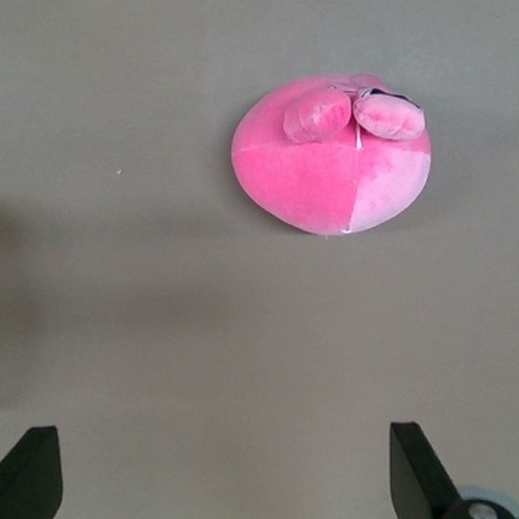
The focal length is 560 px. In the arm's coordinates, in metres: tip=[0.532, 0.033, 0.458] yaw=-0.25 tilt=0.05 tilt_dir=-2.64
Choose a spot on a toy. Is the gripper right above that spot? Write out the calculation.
Toy: at (330, 171)
Spot straight below the gripper: (264, 221)
Error right in the image ≈ 0.059 m
Error up in the image ≈ 0.061 m
Image right, in the arm's axes = (cos(yaw), sin(yaw)) = (cos(-0.25), sin(-0.25)) = (0.969, -0.247)
Image up, in the arm's axes = (-sin(yaw), cos(yaw)) = (0.247, 0.969)
Move = error right × image right + error up × image up = 0.059 × (0.969, -0.247) + 0.061 × (0.247, 0.969) = (0.072, 0.045) m
Target = tip + move = (0.532, 0.033) + (0.072, 0.045) = (0.604, 0.078) m
Length of the move = √(0.072² + 0.045²) = 0.085 m
Lined up (within 0.02 m)? 0.085 ≥ 0.02, so no
